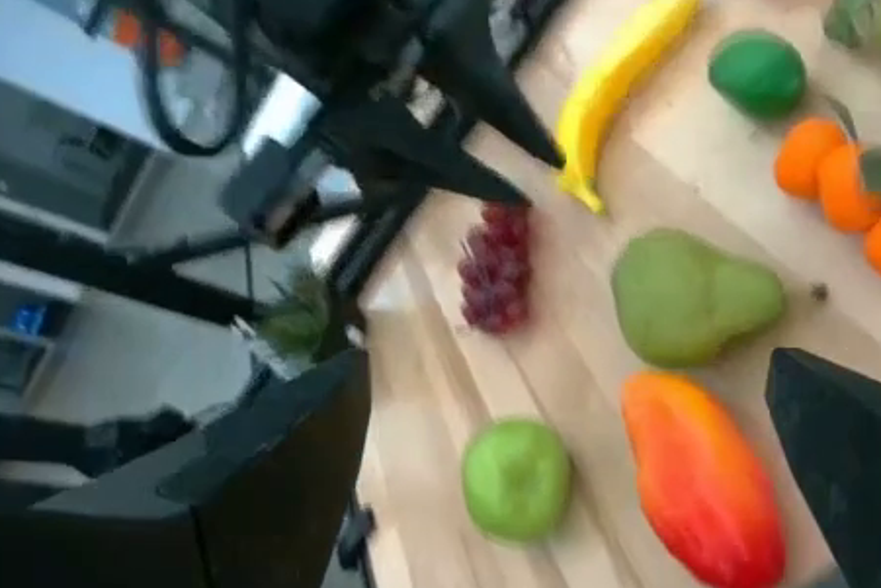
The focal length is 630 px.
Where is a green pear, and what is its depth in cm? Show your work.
Pixel: (696, 297)
Edge pixels: (622, 330), (740, 258)
Size in the image = √((740 - 622)² + (330 - 258)²) = 138 px
Actual size ≈ 7.8 cm
Depth = focal length · actual size / size in the image = 630 · 7.8 / 138 = 35.6 cm
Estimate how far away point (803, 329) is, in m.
0.343
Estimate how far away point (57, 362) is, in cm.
525.0
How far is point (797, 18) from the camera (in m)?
0.420
